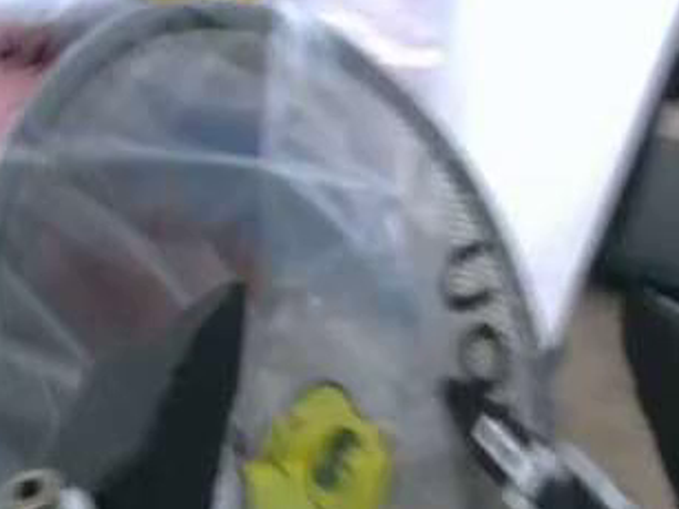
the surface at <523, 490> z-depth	13.1 in
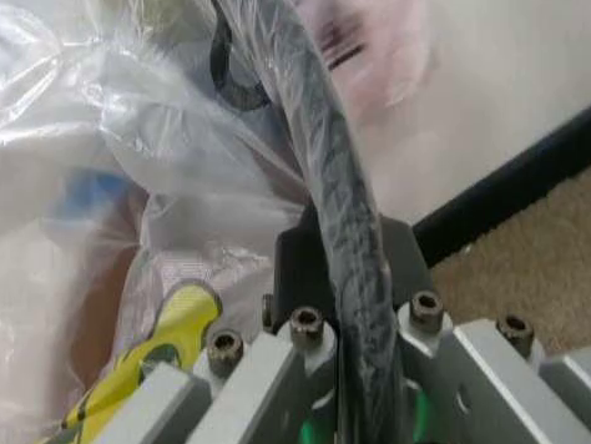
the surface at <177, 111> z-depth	6.6 in
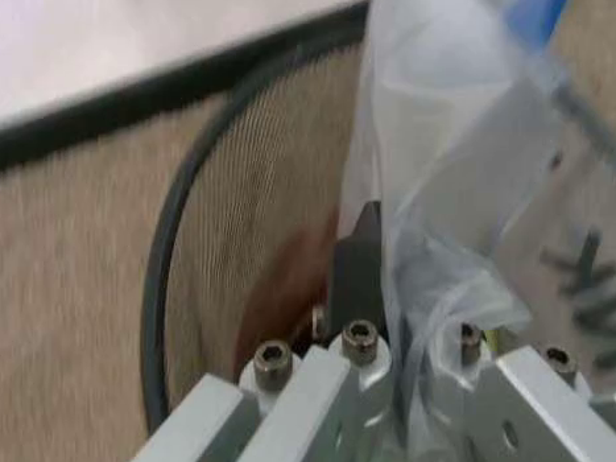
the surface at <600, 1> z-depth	23.4 in
